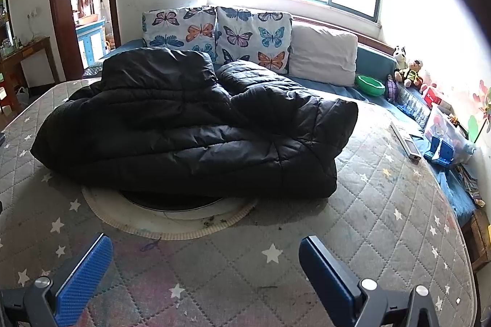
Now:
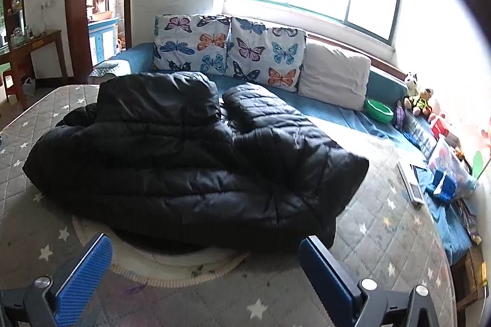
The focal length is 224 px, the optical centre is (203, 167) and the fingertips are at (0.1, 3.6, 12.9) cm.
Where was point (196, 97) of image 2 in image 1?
[192, 66]
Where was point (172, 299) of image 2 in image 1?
[187, 251]
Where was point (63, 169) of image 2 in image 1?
[72, 141]
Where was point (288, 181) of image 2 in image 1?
[285, 130]
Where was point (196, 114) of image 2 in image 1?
[194, 79]
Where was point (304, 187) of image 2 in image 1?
[300, 132]
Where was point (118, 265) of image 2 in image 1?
[131, 226]
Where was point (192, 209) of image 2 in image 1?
[198, 159]
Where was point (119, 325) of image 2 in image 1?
[136, 283]
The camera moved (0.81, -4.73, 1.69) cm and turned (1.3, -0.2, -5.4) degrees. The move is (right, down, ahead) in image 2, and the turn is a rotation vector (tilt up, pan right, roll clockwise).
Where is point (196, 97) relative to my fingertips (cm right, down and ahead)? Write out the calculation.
Same point in image 1: (192, 66)
Lens distortion: too large to triangulate
Estimated depth ~ 27.2 cm
Right of the camera ~ -1.0 cm
Down from the camera ~ -8.7 cm
Offset = (right, down, depth) - fingertips = (-1.0, -8.7, 27.2) - (0.1, 3.6, 12.9) = (-1.1, -12.3, 14.3) cm
Would closing now pinch that exact spot? no
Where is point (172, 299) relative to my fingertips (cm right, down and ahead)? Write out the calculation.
Same point in image 1: (187, 251)
Lens distortion: too large to triangulate
Estimated depth ~ 20.1 cm
Right of the camera ~ -3.3 cm
Down from the camera ~ 13.7 cm
Offset = (right, down, depth) - fingertips = (-3.3, 13.7, 20.1) - (0.1, 3.6, 12.9) = (-3.4, 10.1, 7.2) cm
Would closing now pinch that exact spot? no
